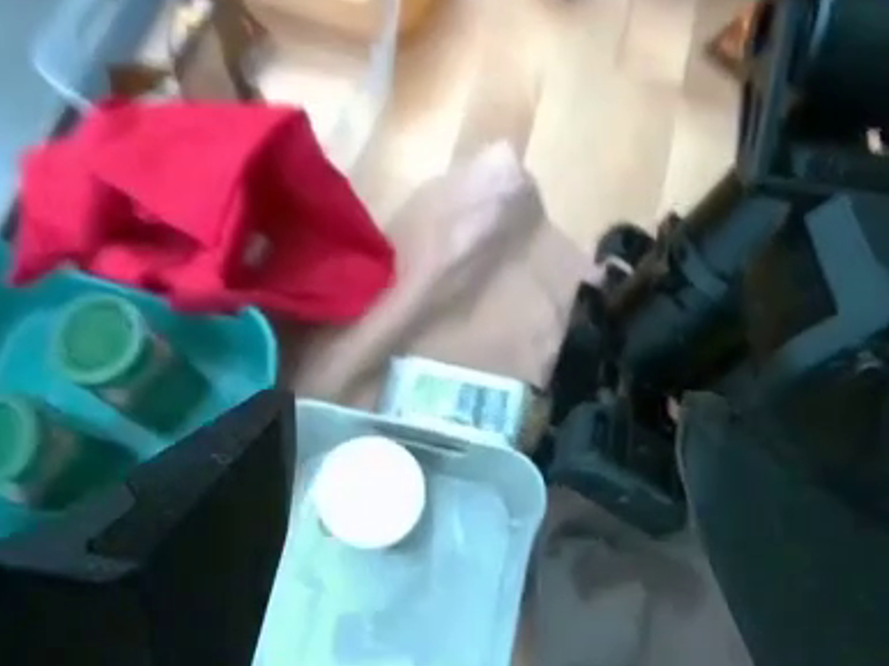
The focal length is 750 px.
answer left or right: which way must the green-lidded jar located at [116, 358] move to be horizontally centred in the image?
Right
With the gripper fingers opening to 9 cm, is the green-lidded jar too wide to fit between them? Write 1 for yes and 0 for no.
0
